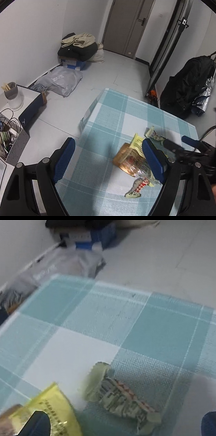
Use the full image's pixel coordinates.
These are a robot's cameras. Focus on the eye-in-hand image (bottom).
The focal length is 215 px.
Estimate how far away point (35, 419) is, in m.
0.094
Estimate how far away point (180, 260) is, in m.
1.026
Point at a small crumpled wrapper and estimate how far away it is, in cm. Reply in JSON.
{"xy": [126, 402], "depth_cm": 15.5}
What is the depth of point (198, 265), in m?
0.993
